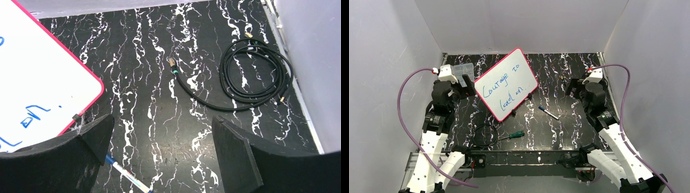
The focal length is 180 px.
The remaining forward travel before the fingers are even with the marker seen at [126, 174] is 2.8cm.
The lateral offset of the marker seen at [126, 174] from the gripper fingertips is 8.4cm to the left.
